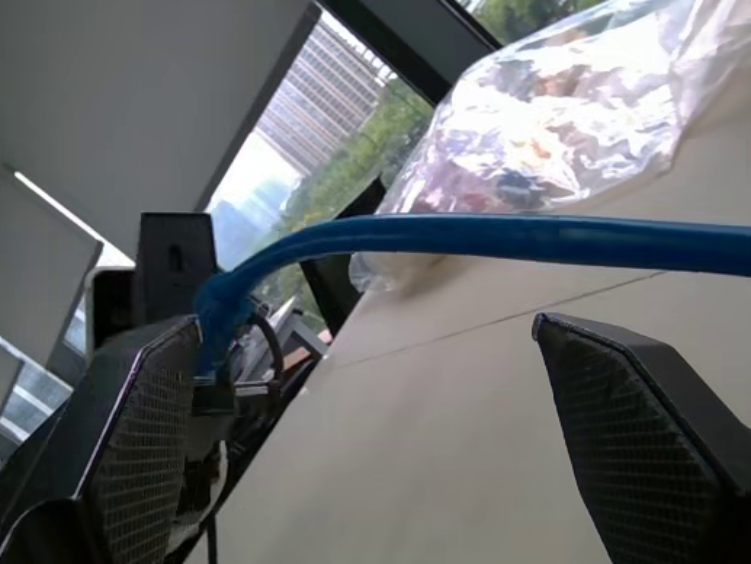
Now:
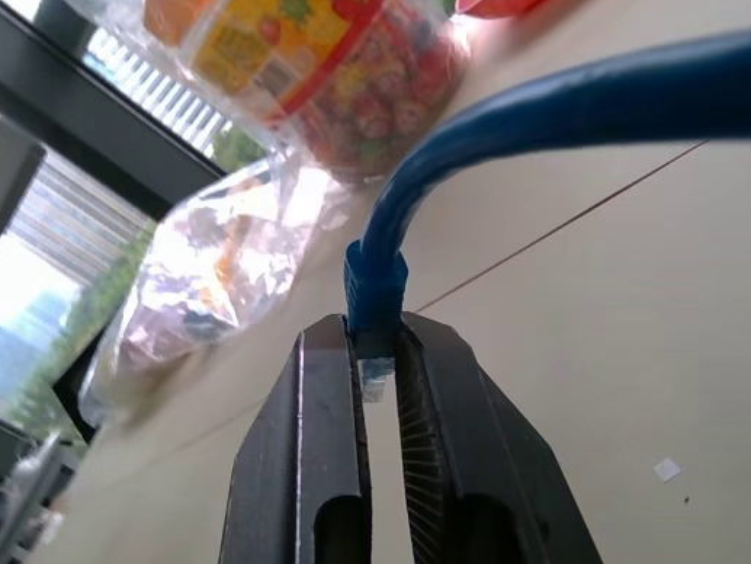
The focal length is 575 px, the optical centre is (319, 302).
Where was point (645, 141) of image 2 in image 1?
on the gripper
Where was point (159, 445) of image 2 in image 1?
[455, 318]
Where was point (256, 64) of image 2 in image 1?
out of view
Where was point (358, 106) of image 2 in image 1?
out of view
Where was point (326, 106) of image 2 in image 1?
out of view
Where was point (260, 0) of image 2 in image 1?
out of view
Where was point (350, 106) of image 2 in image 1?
out of view
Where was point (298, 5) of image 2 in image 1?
out of view
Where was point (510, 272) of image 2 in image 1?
out of view
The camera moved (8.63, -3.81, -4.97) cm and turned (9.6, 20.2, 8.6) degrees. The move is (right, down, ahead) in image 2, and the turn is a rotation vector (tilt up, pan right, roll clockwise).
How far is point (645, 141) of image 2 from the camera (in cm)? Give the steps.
Match in image 1: it moves with the camera, so can't triangulate
Depth ≈ 4.3 cm
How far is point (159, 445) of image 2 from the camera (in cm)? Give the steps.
Match in image 1: (455, 318)
Lens distortion: small
Corrected for the turn = (455, 318) rotated by (-9.6, -20.2, -8.6) degrees = (259, 410)
Disparity in x = 259 - 159 = 100 px
Pixels from centre = 259 - 319 = -60 px
Depth = (focal length × move right - pixels from centre × move ahead) / disparity = (575 × 8.63 - (-60) × (-4.97)) / 100 = (4962.25 - 298.2) / 100 = 4664.05 / 100 = 46.6 cm
